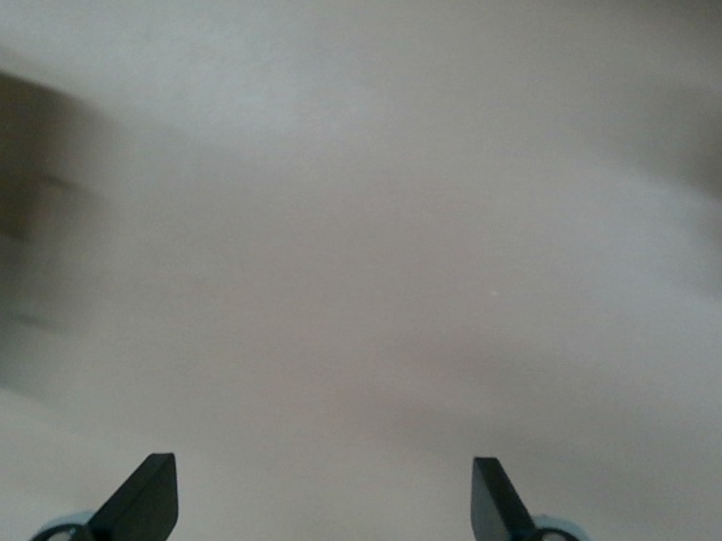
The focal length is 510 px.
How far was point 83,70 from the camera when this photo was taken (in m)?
0.549

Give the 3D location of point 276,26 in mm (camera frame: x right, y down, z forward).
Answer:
(-88, -254, 530)

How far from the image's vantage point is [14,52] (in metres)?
0.551

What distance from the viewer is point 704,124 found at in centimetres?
51.6

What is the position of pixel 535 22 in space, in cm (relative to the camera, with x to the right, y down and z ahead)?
(17.6, -25.0, 51.3)

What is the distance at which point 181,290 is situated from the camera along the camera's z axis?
0.578 meters

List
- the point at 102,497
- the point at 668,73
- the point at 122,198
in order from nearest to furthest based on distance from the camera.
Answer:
1. the point at 668,73
2. the point at 122,198
3. the point at 102,497

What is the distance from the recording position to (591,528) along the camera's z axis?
0.589 m

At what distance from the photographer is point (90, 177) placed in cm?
56.6

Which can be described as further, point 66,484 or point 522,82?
point 66,484

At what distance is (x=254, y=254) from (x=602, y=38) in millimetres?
427

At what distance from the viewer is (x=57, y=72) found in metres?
0.551

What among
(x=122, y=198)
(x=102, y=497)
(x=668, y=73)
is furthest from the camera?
(x=102, y=497)

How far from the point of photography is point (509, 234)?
1.788 feet

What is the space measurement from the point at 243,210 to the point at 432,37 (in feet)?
0.883

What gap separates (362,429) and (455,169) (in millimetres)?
316

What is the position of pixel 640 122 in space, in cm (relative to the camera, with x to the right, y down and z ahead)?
(28.9, -15.2, 52.0)

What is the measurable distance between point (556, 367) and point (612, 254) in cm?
13.9

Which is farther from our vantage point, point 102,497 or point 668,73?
point 102,497

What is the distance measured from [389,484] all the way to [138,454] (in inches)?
12.27

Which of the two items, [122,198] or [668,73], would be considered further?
[122,198]

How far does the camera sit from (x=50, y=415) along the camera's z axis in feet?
2.010

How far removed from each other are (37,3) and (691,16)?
675 mm
